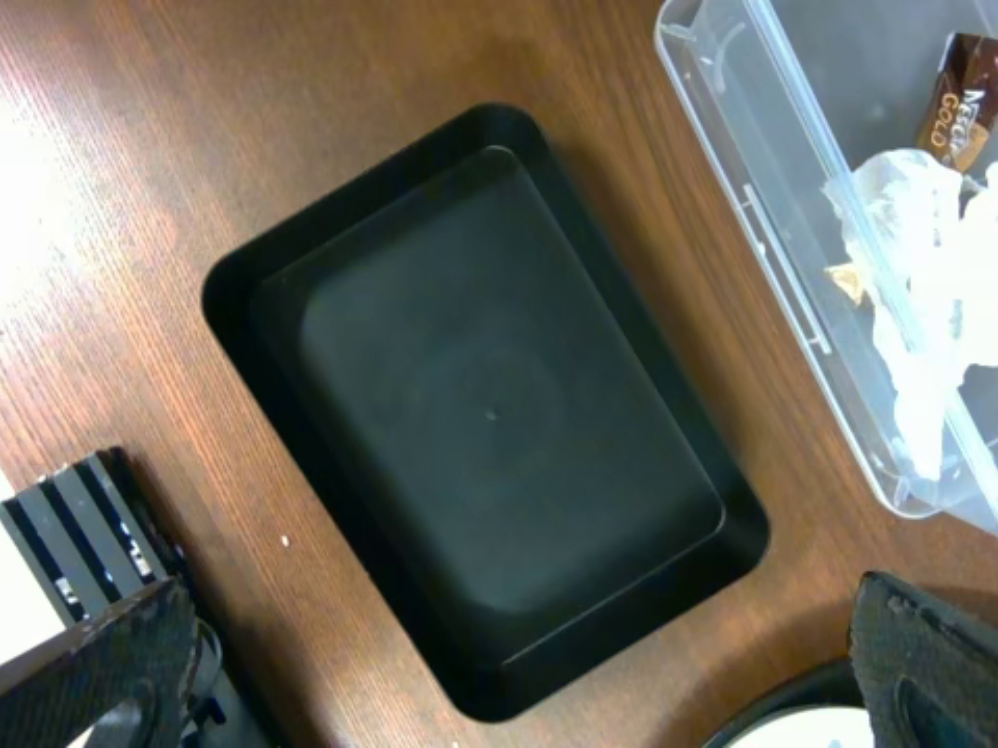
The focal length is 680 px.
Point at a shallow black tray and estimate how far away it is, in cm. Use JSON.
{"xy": [429, 318], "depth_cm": 36.6}
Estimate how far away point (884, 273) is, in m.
0.280
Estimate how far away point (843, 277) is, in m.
0.354
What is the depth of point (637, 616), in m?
0.369
